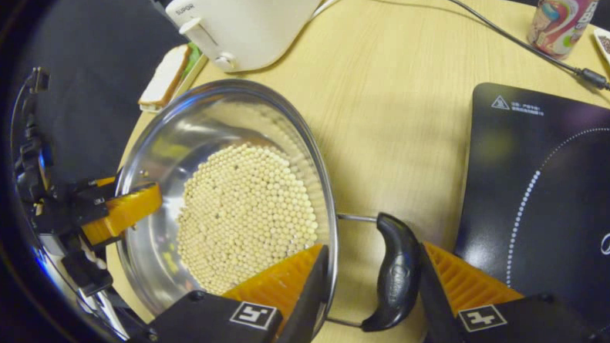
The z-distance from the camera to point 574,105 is 100 mm.
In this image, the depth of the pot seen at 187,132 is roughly 238 mm.
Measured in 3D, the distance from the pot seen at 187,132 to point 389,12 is 328 mm.
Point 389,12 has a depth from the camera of 285 mm.
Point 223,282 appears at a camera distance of 213 mm.
